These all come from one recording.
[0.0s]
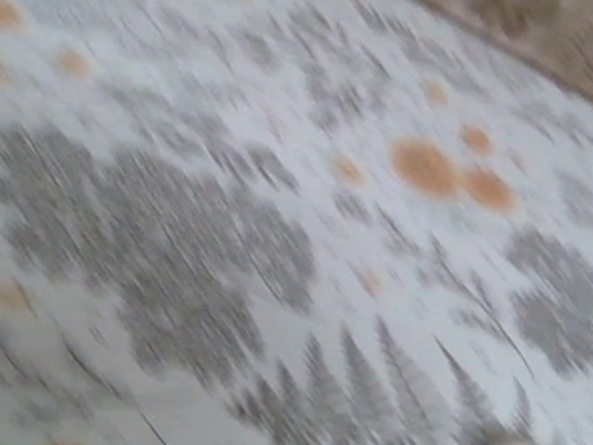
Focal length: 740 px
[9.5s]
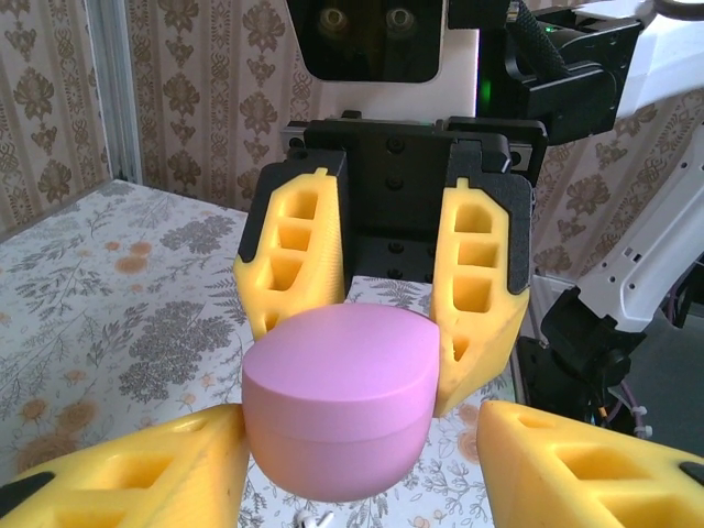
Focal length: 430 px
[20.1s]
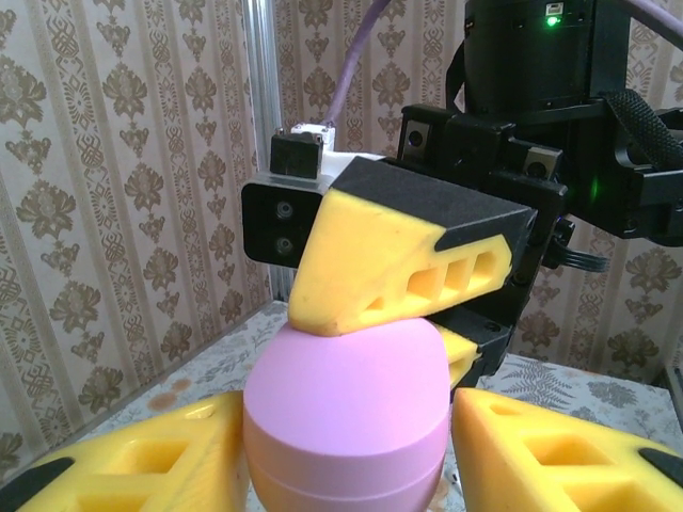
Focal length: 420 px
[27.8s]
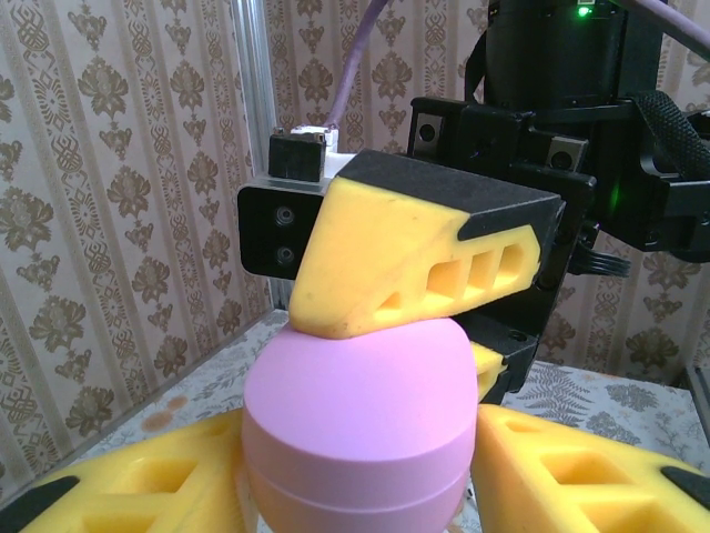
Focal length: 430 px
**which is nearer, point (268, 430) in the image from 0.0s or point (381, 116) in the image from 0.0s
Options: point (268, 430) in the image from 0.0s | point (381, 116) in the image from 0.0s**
point (268, 430) in the image from 0.0s

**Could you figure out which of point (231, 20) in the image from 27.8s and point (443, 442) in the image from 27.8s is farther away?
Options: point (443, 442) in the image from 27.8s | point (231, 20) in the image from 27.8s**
point (231, 20) in the image from 27.8s

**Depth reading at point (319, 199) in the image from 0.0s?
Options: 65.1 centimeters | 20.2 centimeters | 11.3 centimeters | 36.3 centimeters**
36.3 centimeters

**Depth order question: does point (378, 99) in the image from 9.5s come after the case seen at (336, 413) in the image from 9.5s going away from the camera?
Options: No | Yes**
Yes

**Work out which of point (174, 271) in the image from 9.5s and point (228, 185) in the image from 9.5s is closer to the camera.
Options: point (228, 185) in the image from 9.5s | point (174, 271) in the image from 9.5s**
point (174, 271) in the image from 9.5s

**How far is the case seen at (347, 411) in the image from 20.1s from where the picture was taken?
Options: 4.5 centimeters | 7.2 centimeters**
7.2 centimeters

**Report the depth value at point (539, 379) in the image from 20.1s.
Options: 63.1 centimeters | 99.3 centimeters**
63.1 centimeters

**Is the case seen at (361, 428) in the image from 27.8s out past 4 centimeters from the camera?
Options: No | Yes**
Yes

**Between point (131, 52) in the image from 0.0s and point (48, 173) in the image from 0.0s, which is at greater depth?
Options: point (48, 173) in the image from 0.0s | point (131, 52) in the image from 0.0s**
point (131, 52) in the image from 0.0s

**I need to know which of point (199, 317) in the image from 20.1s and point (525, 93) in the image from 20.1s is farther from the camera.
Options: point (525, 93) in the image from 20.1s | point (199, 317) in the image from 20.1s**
point (199, 317) in the image from 20.1s

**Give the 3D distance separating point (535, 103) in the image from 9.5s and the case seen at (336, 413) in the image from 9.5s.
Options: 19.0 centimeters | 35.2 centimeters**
19.0 centimeters

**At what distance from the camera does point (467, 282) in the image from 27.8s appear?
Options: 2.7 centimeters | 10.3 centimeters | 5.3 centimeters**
10.3 centimeters

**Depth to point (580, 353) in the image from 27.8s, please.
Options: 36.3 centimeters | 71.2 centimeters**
71.2 centimeters

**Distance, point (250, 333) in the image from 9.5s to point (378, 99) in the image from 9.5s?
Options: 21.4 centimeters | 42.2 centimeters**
42.2 centimeters

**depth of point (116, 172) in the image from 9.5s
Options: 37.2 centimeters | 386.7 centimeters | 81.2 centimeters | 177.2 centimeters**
81.2 centimeters

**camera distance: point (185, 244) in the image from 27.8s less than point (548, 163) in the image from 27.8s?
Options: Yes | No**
No

